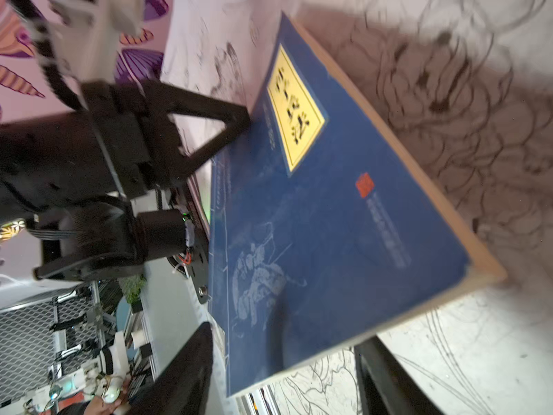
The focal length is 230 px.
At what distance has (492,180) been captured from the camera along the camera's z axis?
0.10 meters

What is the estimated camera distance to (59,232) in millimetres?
239

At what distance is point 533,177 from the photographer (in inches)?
3.54

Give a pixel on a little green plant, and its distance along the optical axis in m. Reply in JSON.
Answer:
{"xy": [132, 285], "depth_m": 0.641}

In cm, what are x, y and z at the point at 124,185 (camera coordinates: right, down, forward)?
(-9.1, -1.2, 14.1)

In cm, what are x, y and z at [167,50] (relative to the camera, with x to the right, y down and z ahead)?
(-17.2, -23.3, 36.7)

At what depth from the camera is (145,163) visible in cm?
15.3

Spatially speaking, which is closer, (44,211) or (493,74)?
(493,74)

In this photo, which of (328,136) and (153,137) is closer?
(328,136)

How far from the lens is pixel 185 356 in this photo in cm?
7.6

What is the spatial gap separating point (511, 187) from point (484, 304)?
0.165 ft

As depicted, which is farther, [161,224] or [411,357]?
[161,224]

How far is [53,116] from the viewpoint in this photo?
150mm

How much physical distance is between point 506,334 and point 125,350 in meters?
1.03

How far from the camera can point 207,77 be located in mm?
279

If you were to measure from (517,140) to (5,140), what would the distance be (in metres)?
0.26

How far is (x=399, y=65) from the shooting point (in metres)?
0.12
